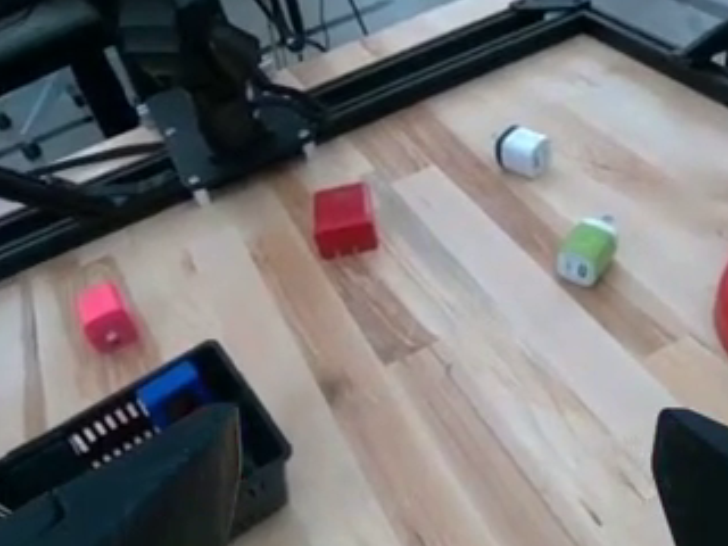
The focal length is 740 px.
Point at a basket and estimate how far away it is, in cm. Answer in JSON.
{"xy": [110, 431], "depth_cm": 43.5}
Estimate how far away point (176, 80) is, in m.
0.622
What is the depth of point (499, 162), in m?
0.605
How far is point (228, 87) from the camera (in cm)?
63.9
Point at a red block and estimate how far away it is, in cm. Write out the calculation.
Pixel: (346, 235)
Edge pixels: (314, 226), (372, 214)
Size in the image = √((372 - 314)² + (226 - 214)²) = 59 px
Actual size ≈ 4.5 cm
Distance from the camera = focal length · actual size / size in the image = 740 · 4.5 / 59 = 56.4 cm
